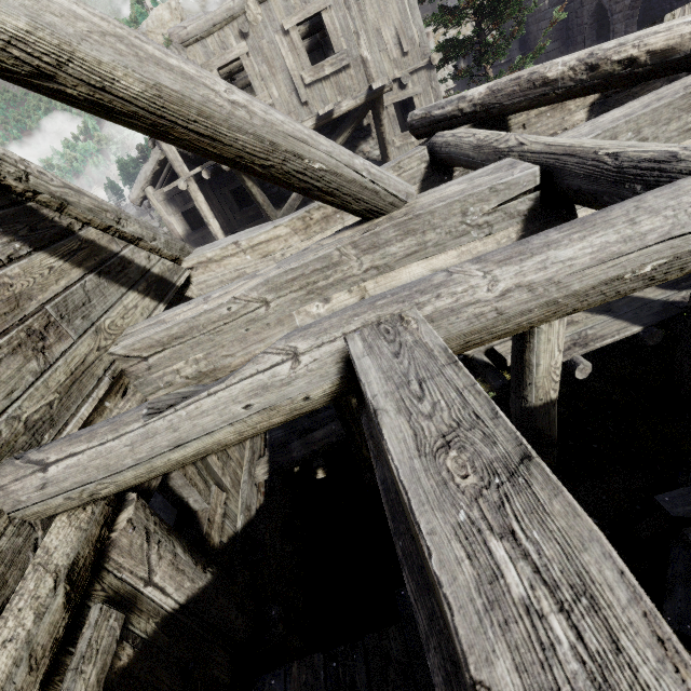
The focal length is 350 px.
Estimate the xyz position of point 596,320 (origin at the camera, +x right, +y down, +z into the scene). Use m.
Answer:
(3.84, -0.39, 5.28)

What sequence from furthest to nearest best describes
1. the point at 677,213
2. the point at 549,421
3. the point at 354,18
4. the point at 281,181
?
the point at 354,18
the point at 549,421
the point at 281,181
the point at 677,213

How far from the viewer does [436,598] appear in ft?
3.51

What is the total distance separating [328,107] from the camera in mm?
9414

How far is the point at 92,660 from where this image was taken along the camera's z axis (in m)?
2.07

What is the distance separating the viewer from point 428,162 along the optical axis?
5.03m

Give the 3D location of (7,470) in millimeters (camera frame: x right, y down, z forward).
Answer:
(-1895, 698, 1935)

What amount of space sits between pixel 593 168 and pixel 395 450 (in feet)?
8.35

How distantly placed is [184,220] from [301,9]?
9513mm

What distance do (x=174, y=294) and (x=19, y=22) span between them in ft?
11.1

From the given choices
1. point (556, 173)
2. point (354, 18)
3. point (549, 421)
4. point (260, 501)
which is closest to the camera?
point (556, 173)

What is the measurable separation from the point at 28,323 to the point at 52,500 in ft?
4.74

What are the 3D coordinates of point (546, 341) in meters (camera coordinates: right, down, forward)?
(2.29, -0.04, 3.93)

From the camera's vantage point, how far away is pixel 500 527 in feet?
2.81

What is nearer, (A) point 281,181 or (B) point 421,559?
(B) point 421,559

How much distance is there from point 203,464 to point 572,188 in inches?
187

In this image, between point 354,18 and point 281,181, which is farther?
point 354,18

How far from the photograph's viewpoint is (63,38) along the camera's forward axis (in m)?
1.59

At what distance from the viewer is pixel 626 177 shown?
2.14 m

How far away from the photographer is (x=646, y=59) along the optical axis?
3410mm

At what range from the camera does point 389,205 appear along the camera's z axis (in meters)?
3.04

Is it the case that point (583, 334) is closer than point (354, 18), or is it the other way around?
point (583, 334)

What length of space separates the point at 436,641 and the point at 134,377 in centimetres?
335
